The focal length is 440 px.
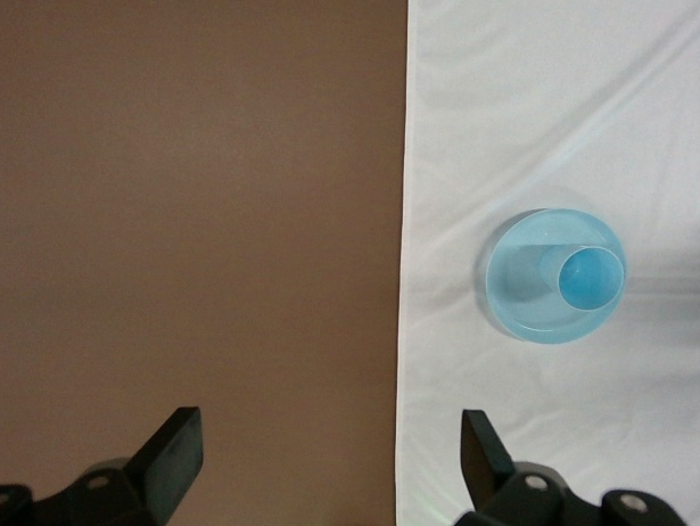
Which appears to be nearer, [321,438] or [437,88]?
[437,88]

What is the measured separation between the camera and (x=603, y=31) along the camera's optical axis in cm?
52.7

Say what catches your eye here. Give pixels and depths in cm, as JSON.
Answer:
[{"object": "blue cup", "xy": [590, 278], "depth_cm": 54.0}]

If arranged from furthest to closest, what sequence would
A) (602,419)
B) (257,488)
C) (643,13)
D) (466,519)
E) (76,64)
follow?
1. (257,488)
2. (602,419)
3. (76,64)
4. (643,13)
5. (466,519)

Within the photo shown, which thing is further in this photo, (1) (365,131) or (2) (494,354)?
(2) (494,354)

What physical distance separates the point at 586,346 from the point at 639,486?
245 mm

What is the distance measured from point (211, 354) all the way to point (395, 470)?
32.4 cm

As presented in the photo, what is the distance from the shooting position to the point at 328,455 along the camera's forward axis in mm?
656

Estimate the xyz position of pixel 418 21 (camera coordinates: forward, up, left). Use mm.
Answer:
(535, 294, -83)

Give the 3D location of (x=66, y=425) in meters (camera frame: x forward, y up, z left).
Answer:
(0.663, -0.244, 0.426)

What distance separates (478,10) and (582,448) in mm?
617

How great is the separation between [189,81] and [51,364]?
451mm

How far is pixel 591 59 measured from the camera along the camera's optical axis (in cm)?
53.4

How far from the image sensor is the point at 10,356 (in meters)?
0.64

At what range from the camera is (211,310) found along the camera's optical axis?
0.62m

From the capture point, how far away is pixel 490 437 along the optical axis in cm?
12.8

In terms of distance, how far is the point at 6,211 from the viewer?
60.2cm

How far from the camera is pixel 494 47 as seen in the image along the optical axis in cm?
53.7
